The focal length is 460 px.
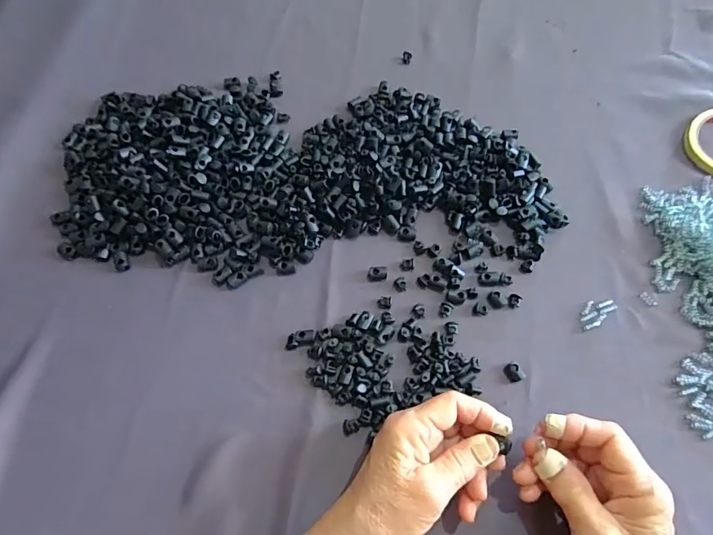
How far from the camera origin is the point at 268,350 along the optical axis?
1.158 ft

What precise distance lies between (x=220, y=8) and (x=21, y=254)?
1.107 ft

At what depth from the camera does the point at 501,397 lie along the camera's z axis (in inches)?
13.03

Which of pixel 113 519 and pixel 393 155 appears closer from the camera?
pixel 113 519

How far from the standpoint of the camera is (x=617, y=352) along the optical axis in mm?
347

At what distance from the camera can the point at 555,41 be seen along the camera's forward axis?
49.3 cm

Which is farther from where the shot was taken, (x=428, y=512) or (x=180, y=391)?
(x=180, y=391)

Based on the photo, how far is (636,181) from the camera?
1.372ft

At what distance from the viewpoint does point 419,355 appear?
0.341 meters

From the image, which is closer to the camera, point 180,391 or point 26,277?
point 180,391

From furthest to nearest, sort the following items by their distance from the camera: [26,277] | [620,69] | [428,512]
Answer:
[620,69], [26,277], [428,512]

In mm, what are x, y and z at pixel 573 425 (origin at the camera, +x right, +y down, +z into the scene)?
(132, 96, 270)

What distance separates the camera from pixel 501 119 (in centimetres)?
44.6

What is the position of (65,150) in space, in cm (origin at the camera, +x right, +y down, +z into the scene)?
(-26.3, -10.6, 42.9)

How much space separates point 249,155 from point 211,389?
0.207 metres

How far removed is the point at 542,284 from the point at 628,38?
0.329 metres

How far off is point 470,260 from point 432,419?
0.153m

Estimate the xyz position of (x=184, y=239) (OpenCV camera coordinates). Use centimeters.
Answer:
(-14.1, -2.3, 38.3)

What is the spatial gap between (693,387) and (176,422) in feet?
1.260

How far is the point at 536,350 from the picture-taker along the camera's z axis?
35.1 cm

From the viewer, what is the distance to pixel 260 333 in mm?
359

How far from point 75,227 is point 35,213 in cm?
4.3

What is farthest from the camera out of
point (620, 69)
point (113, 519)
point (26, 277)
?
point (620, 69)
